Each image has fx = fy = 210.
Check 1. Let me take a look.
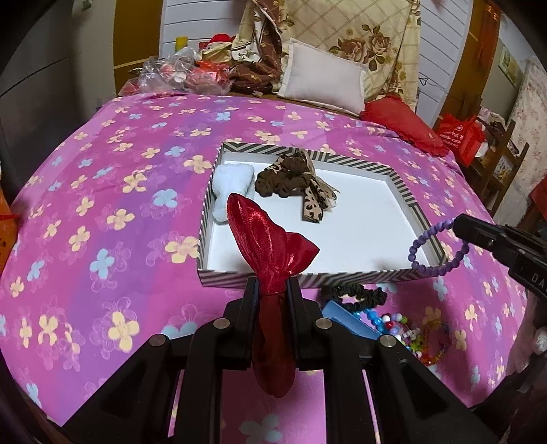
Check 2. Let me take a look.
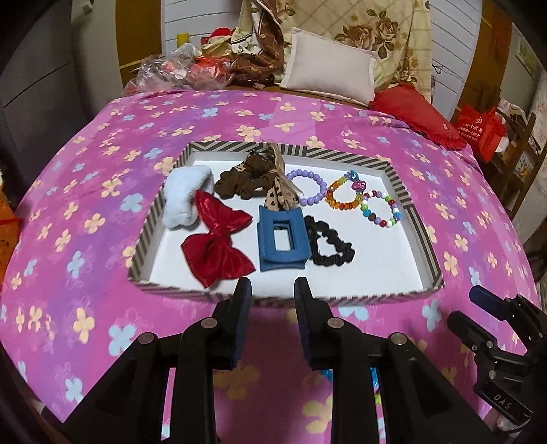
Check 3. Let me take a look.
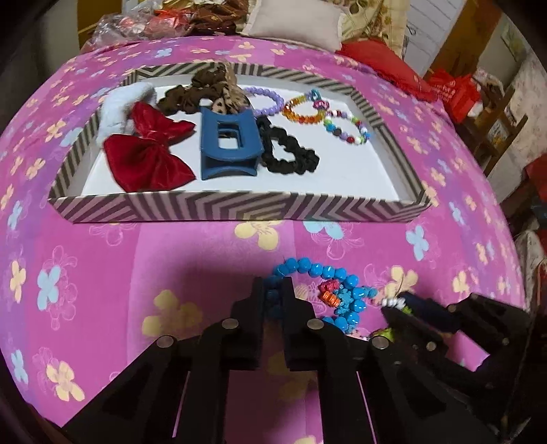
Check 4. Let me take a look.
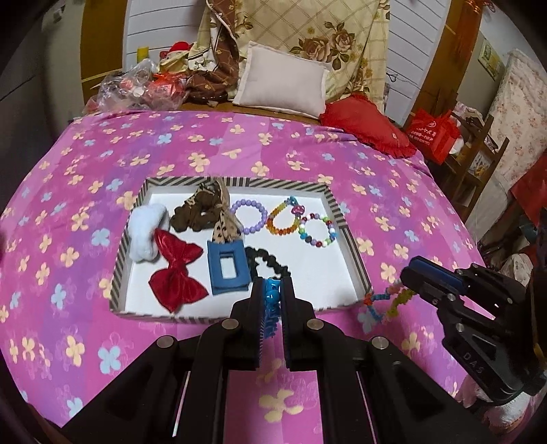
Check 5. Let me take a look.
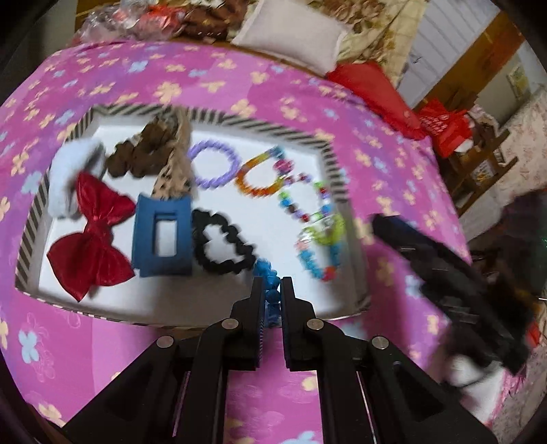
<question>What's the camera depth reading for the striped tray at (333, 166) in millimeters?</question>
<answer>257 mm</answer>
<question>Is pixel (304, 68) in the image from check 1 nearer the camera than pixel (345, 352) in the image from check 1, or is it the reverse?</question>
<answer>pixel (345, 352) in the image from check 1</answer>
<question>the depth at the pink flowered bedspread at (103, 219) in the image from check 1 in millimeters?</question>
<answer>224 mm</answer>
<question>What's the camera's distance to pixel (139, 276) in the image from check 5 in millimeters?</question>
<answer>148 mm</answer>
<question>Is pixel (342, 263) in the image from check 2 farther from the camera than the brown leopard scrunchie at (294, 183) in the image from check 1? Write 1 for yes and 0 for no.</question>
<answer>0</answer>
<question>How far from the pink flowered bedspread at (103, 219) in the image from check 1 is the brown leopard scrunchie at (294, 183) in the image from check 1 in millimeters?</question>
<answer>281 mm</answer>
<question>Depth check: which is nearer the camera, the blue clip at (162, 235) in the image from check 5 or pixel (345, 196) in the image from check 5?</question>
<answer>the blue clip at (162, 235) in the image from check 5</answer>
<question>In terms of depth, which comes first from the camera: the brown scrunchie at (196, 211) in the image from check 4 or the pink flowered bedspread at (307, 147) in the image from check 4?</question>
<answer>the brown scrunchie</answer>
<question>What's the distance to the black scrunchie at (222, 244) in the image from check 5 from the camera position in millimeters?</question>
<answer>190 mm</answer>
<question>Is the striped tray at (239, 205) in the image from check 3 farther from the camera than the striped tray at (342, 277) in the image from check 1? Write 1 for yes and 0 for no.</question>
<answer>0</answer>
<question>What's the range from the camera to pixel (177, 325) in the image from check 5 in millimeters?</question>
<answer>144 mm</answer>
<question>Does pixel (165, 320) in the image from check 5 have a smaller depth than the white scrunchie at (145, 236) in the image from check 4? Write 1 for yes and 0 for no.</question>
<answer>1</answer>
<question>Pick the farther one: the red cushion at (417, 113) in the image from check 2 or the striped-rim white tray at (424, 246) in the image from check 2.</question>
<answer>the red cushion</answer>
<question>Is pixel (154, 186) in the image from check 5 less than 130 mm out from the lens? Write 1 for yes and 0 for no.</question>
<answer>0</answer>
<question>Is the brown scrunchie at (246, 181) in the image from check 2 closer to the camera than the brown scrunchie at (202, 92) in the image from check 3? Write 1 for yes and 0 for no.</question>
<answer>0</answer>
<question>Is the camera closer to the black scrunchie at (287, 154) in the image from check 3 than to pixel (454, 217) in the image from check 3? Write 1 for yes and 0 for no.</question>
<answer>1</answer>
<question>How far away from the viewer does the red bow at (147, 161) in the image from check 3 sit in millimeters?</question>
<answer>131 mm</answer>
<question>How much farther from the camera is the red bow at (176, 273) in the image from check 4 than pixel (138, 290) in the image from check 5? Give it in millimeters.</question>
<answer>90 mm</answer>
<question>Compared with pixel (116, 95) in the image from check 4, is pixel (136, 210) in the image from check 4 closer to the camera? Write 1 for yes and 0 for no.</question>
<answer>1</answer>
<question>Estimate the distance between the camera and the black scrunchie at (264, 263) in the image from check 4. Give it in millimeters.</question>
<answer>292 mm</answer>
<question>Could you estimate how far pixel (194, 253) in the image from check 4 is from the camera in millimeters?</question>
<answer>264 mm</answer>
